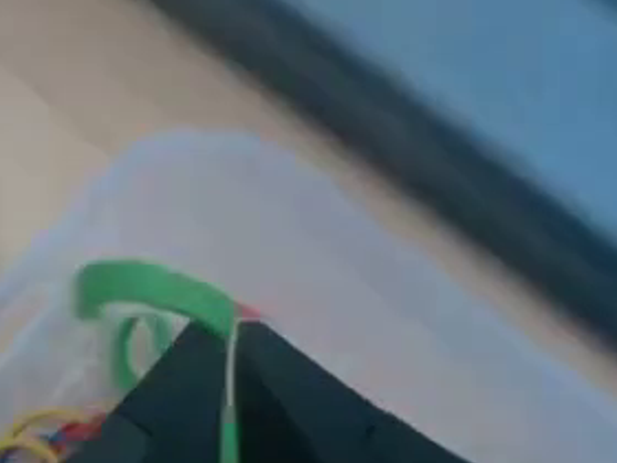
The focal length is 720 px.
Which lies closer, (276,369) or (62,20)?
(276,369)

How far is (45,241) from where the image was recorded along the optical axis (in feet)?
0.654

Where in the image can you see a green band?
[137,292]

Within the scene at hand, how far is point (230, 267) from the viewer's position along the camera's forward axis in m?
0.214

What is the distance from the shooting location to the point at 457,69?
0.891ft

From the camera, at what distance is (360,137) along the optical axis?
24.7 centimetres

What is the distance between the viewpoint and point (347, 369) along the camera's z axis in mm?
213

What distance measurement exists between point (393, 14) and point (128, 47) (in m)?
0.098

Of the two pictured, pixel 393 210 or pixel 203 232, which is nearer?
pixel 203 232

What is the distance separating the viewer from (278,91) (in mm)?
246

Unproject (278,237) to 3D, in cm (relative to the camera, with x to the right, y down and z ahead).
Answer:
(-1.0, 0.2, 22.3)

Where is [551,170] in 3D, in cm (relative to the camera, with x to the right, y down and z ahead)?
(7.9, -2.0, 26.5)

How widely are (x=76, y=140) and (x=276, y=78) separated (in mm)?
72

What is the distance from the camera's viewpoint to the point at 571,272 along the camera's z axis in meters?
0.249

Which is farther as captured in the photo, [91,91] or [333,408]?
[91,91]

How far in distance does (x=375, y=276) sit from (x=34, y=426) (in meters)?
0.111

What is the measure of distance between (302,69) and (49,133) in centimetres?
8.9

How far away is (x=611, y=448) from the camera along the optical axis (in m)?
0.228
